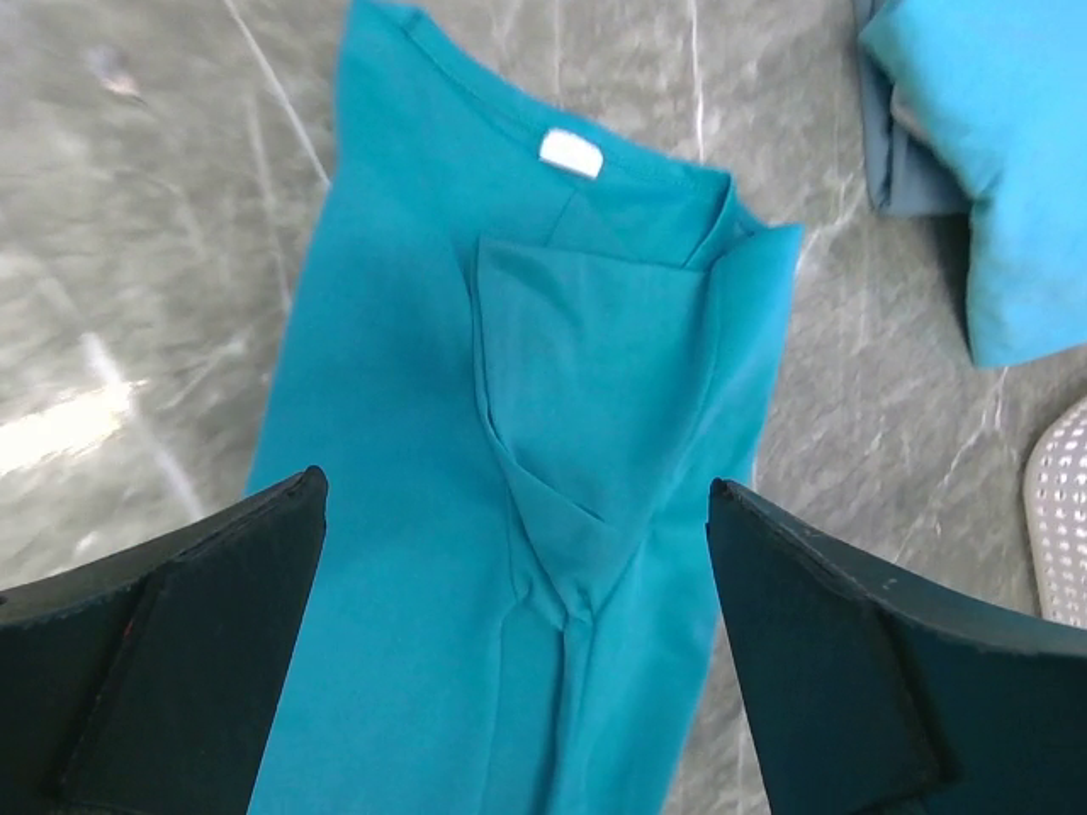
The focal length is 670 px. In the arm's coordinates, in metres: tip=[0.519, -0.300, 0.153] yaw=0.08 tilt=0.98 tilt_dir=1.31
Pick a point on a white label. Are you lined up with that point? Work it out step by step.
White label: at (564, 148)
Where the gripper would land, going straight down: (389, 462)
Gap right in the image: about 0.073 m
Gap up in the image: about 0.134 m
Image right, in the arm's axes = (cos(yaw), sin(yaw)) = (cos(0.08), sin(0.08)) = (0.997, 0.080)
Image up, in the arm's axes = (-sin(yaw), cos(yaw)) = (-0.080, 0.997)
Move = gap right * image right + gap up * image up = 0.073 * (0.997, 0.080) + 0.134 * (-0.080, 0.997) = (0.062, 0.139) m
Target = tip + move = (0.519, -0.300) + (0.062, 0.139) = (0.581, -0.161) m
Length of the move = sqrt(0.062^2 + 0.139^2) = 0.152 m
Lined up (within 0.02 m)? 0.152 >= 0.02, so no
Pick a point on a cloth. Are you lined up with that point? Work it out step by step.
Cloth: at (911, 185)
Where the gripper would land, going straight down: (389, 462)
Gap right in the image: about 0.285 m
Gap up in the image: about 0.150 m
Image right, in the arm's axes = (cos(yaw), sin(yaw)) = (cos(0.08), sin(0.08)) = (0.997, 0.080)
Image up, in the arm's axes = (-sin(yaw), cos(yaw)) = (-0.080, 0.997)
Move = gap right * image right + gap up * image up = 0.285 * (0.997, 0.080) + 0.150 * (-0.080, 0.997) = (0.272, 0.172) m
Target = tip + move = (0.519, -0.300) + (0.272, 0.172) = (0.791, -0.128) m
Length of the move = sqrt(0.272^2 + 0.172^2) = 0.322 m
Lined up (within 0.02 m)? 0.322 >= 0.02, so no
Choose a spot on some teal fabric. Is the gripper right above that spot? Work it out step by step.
Teal fabric: at (534, 348)
Where the gripper would land, going straight down: (389, 462)
Gap right in the image: about 0.058 m
Gap up in the image: about 0.046 m
Image right, in the arm's axes = (cos(yaw), sin(yaw)) = (cos(0.08), sin(0.08)) = (0.997, 0.080)
Image up, in the arm's axes = (-sin(yaw), cos(yaw)) = (-0.080, 0.997)
Move = gap right * image right + gap up * image up = 0.058 * (0.997, 0.080) + 0.046 * (-0.080, 0.997) = (0.054, 0.051) m
Target = tip + move = (0.519, -0.300) + (0.054, 0.051) = (0.573, -0.249) m
Length of the move = sqrt(0.054^2 + 0.051^2) = 0.074 m
Lined up (within 0.02 m)? 0.074 >= 0.02, so no
